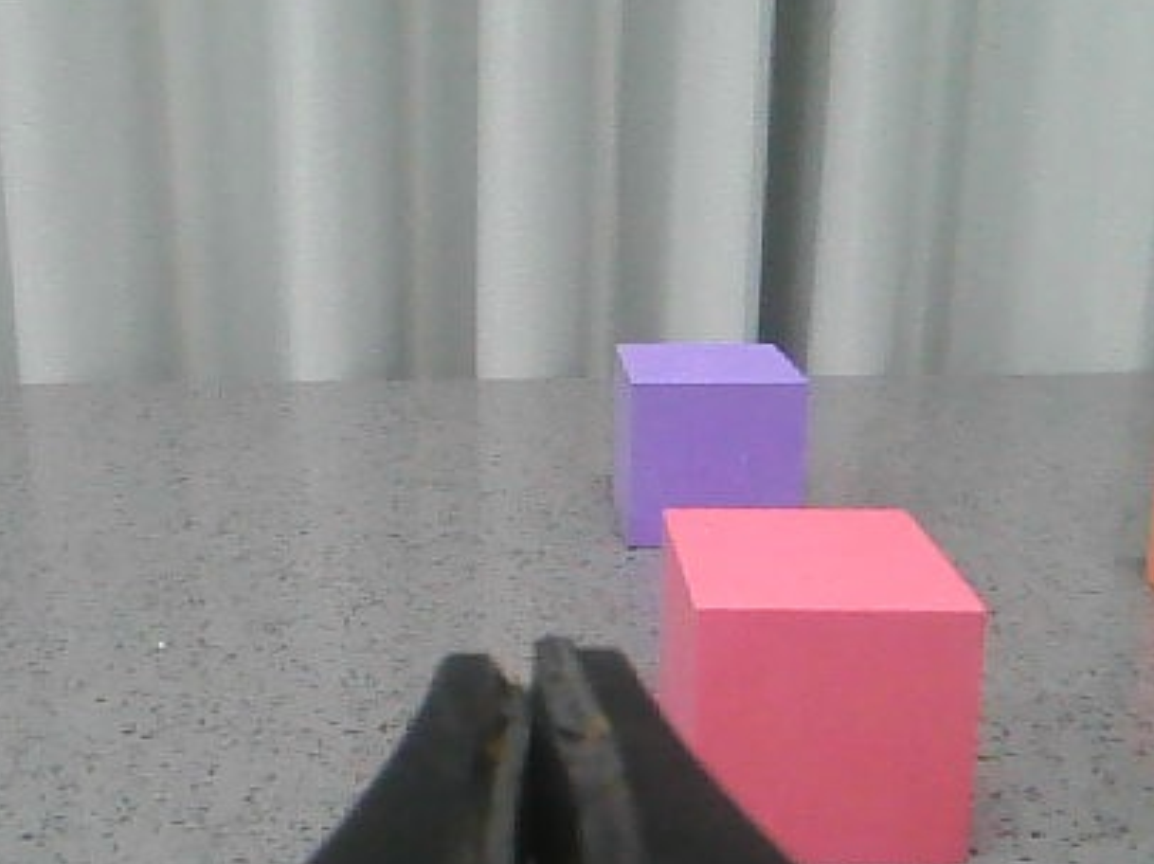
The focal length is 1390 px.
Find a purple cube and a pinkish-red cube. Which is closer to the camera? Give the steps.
Purple cube: at (709, 433), depth: about 47.7 cm
Pinkish-red cube: at (822, 632), depth: about 28.7 cm
Comparison: 28.7 < 47.7
Closer: pinkish-red cube
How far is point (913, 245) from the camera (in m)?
0.737
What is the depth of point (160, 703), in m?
0.374
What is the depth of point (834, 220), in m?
0.718
